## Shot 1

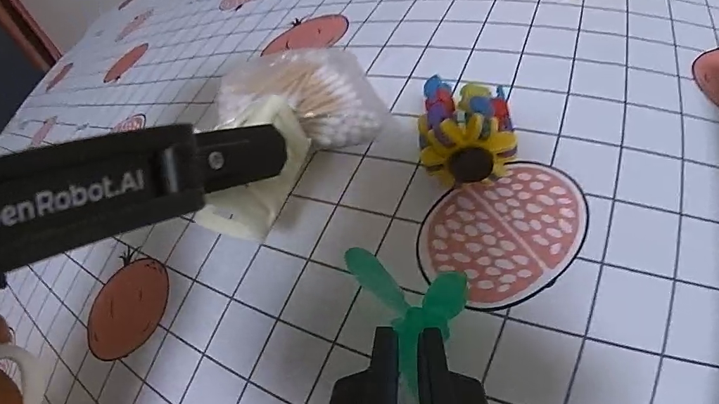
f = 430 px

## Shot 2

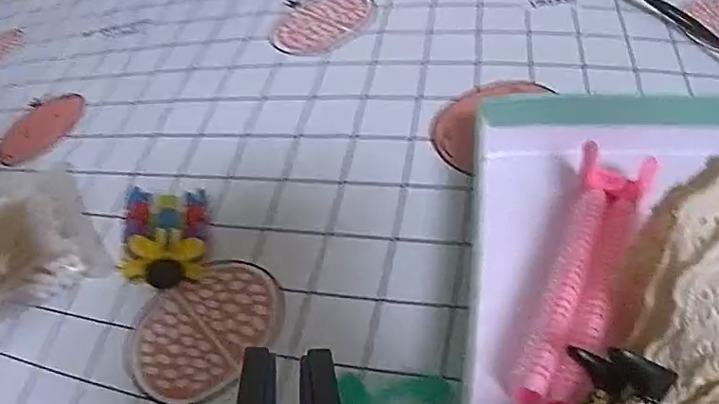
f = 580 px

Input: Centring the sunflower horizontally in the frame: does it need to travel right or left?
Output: Right.
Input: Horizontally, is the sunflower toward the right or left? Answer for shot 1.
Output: Right.
